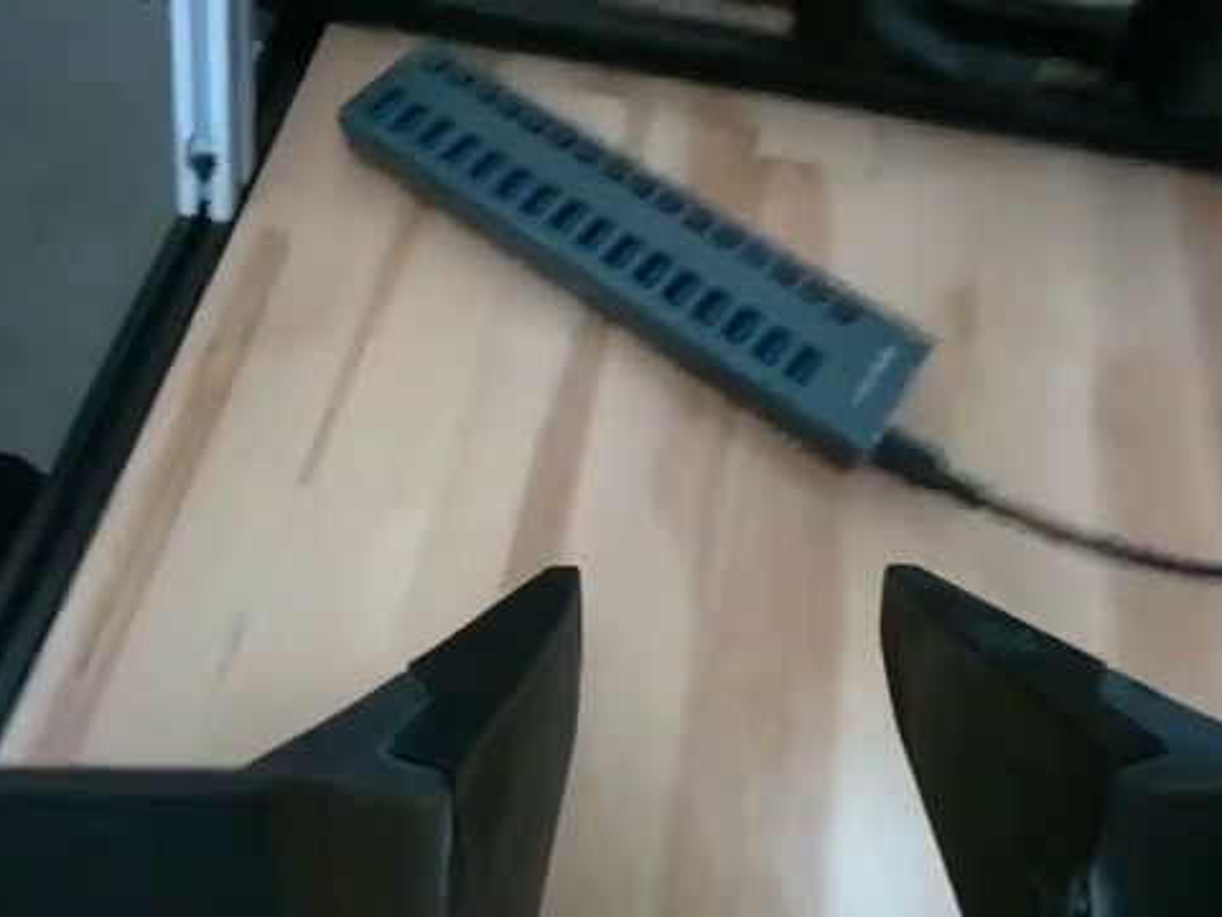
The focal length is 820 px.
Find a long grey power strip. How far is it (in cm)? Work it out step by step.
Position in the image: (637, 250)
Edge pixels: (372, 81), (894, 408)
Apparent span = √((894 - 372)² + (408 - 81)²) = 616 px
Actual span ≈ 22.5 cm
Distance = focal length · actual span / apparent span = 820 · 22.5 / 616 = 30.0 cm
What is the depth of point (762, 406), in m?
0.277
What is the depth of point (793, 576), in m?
0.263
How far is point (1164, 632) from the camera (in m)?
0.263
